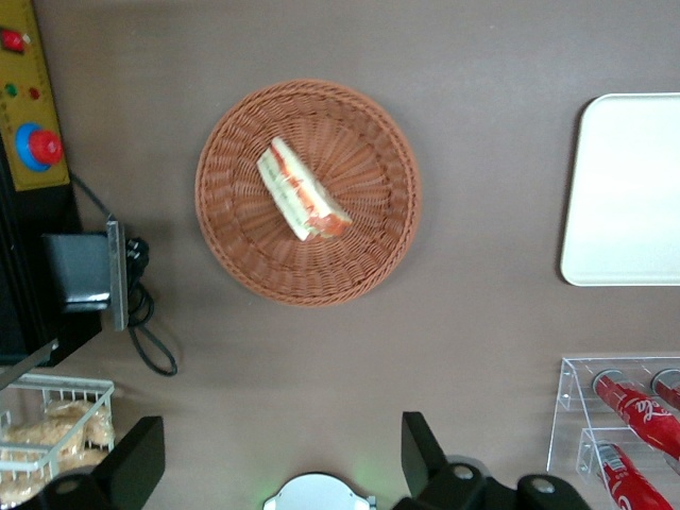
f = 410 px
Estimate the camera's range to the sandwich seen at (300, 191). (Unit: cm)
51.0 centimetres
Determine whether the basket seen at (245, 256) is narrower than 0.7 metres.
yes
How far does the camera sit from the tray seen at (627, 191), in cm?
57.1 centimetres
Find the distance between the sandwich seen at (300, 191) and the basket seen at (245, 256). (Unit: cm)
14.0 centimetres
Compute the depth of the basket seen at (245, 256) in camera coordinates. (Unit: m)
0.587 metres
